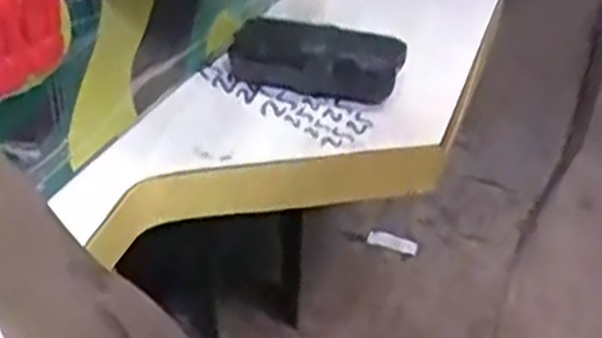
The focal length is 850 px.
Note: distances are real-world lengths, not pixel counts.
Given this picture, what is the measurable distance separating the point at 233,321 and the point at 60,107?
823 millimetres

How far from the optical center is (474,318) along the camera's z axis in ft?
4.228

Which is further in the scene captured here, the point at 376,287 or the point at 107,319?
the point at 376,287

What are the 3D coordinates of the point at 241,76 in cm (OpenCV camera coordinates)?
(-3.9, -6.1, 56.3)

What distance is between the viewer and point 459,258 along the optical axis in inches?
52.58

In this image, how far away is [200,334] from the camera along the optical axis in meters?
1.224

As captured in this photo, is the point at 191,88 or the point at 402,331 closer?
the point at 191,88

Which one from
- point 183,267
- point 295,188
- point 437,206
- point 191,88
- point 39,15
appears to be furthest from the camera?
point 437,206

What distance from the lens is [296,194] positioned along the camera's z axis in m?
0.509

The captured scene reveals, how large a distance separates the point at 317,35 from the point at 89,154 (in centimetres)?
16.2

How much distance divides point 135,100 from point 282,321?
815 millimetres

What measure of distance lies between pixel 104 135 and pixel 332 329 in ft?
2.794

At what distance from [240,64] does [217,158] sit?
81 mm

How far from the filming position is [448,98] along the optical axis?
1.775 feet

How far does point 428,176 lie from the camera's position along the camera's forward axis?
51.9 centimetres

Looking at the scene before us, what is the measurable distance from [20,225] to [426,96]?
0.462 metres

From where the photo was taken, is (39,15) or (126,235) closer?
(39,15)

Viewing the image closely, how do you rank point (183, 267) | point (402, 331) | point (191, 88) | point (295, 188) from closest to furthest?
1. point (295, 188)
2. point (191, 88)
3. point (183, 267)
4. point (402, 331)

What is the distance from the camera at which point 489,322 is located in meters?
1.282

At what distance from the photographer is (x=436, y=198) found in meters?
1.555

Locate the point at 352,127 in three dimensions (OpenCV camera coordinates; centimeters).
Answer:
(3.2, -2.5, 52.6)

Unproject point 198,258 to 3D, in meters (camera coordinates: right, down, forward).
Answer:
(-0.143, 0.125, 1.174)

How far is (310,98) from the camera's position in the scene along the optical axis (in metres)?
0.546
